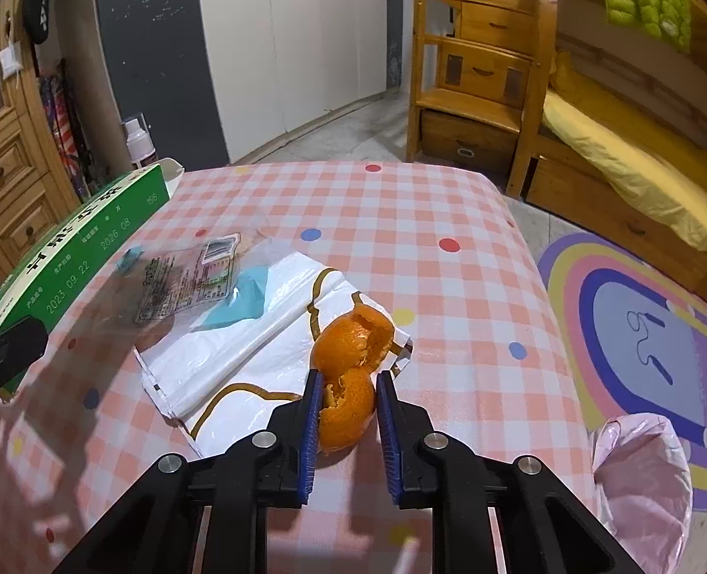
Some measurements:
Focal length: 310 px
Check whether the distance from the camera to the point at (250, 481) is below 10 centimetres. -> yes
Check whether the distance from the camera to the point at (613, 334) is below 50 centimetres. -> no
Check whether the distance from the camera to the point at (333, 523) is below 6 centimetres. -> no
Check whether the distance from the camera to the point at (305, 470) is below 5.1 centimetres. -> no
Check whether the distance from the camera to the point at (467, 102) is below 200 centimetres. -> yes
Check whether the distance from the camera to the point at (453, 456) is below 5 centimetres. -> no
